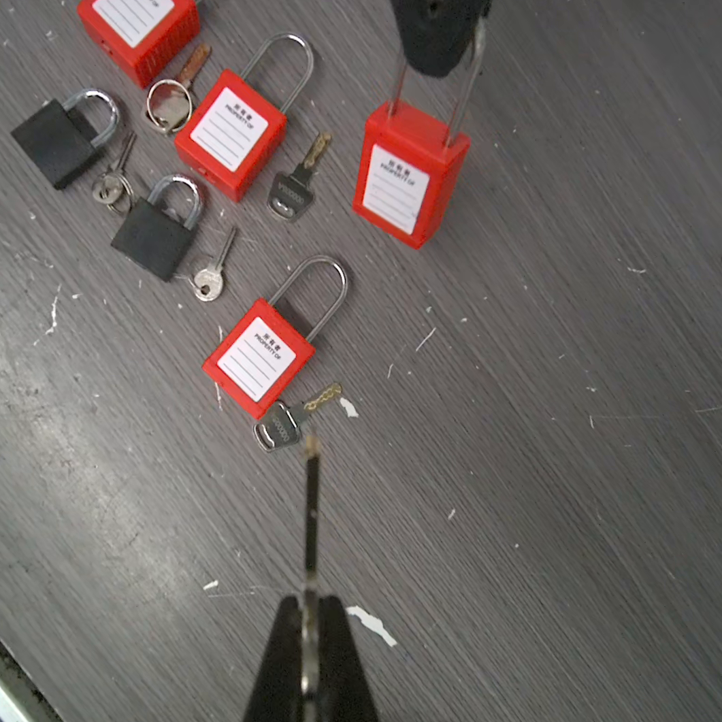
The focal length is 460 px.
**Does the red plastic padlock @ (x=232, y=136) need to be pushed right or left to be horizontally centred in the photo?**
right

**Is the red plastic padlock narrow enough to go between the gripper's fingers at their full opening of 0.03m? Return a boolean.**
False

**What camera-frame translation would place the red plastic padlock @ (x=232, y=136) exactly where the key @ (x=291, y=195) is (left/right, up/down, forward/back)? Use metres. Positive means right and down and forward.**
0.029, 0.021, 0.020

